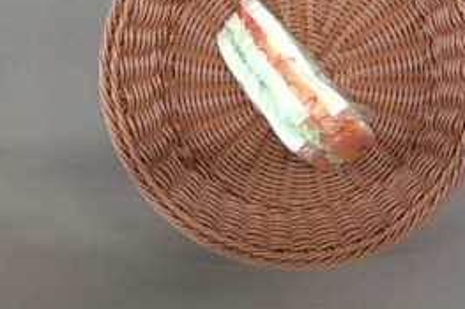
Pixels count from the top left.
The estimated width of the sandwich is 0.05 metres.
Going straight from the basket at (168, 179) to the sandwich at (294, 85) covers 0.15 metres.
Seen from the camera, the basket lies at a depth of 0.55 metres.
